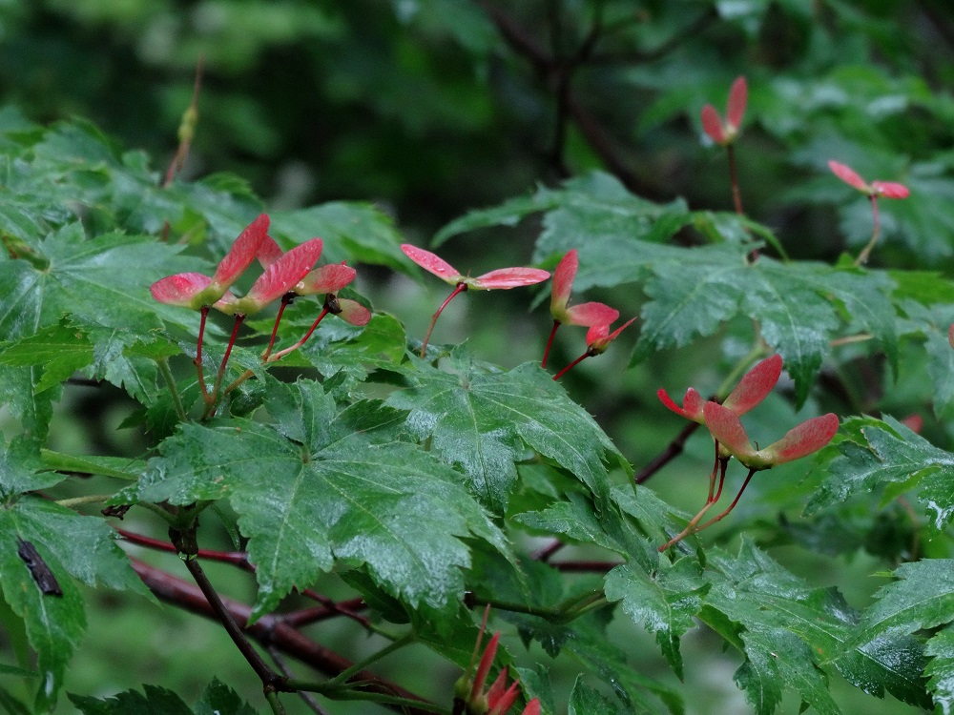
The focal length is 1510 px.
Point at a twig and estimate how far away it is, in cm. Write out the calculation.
Pixel: (228, 619)
Endpoints: (171, 529), (274, 691)
Span in the image = √((274 - 171)² + (691 - 529)²) = 192 px
Real span ≈ 3.4 cm
Distance from the camera = focal length × real span / span in the image = 1510 × 3.4 / 192 = 26.7 cm
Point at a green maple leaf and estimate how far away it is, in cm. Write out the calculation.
Pixel: (328, 499)
Endpoints: (162, 447), (506, 550)
Span in the image = √((506 - 162)² + (550 - 447)²) = 359 px
Real span ≈ 5.8 cm
Distance from the camera = focal length × real span / span in the image = 1510 × 5.8 / 359 = 24.4 cm
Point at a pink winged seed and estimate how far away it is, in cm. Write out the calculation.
Pixel: (281, 275)
Endpoints: (240, 312), (321, 241)
Span in the image = √((321 - 240)² + (312 - 241)²) = 108 px
Real span ≈ 1.8 cm
Distance from the camera = focal length × real span / span in the image = 1510 × 1.8 / 108 = 25.2 cm
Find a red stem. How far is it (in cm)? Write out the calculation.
Pixel: (201, 553)
Endpoints: (116, 531), (254, 568)
Span in the image = √((254 - 116)² + (568 - 531)²) = 143 px
Real span ≈ 2.7 cm
Distance from the camera = focal length × real span / span in the image = 1510 × 2.7 / 143 = 28.5 cm
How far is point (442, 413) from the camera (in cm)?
26.2
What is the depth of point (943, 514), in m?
0.268
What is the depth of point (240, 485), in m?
0.241
